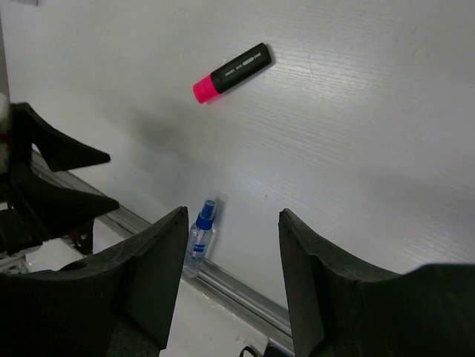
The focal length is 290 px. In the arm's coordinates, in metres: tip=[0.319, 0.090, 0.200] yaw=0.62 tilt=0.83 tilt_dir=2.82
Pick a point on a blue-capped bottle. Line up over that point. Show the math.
Blue-capped bottle: pixel (202, 232)
Where the gripper would land: (336, 161)
Gap right in the image ≈ -0.166 m
Gap up in the image ≈ -0.110 m
Image right, in the arm's axes = (cos(yaw), sin(yaw)) = (cos(0.62), sin(0.62)) = (0.814, 0.581)
Image up, in the arm's axes = (-sin(yaw), cos(yaw)) = (-0.581, 0.814)
Move = gap right * image right + gap up * image up = -0.166 * (0.814, 0.581) + (-0.110) * (-0.581, 0.814) = (-0.071, -0.186) m
Target = tip + move = (0.319, 0.090) + (-0.071, -0.186) = (0.248, -0.096) m
Distance to move = sqrt((-0.071)^2 + (-0.186)^2) = 0.199 m
Lined up before moving (within 0.02 m)? 0.199 >= 0.02, so no
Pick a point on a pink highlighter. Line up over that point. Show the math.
Pink highlighter: pixel (246, 65)
Where the gripper would land: (336, 161)
Gap right in the image ≈ -0.098 m
Gap up in the image ≈ 0.098 m
Image right, in the arm's axes = (cos(yaw), sin(yaw)) = (cos(0.62), sin(0.62)) = (0.814, 0.581)
Image up, in the arm's axes = (-sin(yaw), cos(yaw)) = (-0.581, 0.814)
Move = gap right * image right + gap up * image up = -0.098 * (0.814, 0.581) + 0.098 * (-0.581, 0.814) = (-0.137, 0.023) m
Target = tip + move = (0.319, 0.090) + (-0.137, 0.023) = (0.182, 0.113) m
Distance to move = sqrt((-0.137)^2 + 0.023^2) = 0.139 m
Lined up before moving (within 0.02 m)? 0.139 >= 0.02, so no
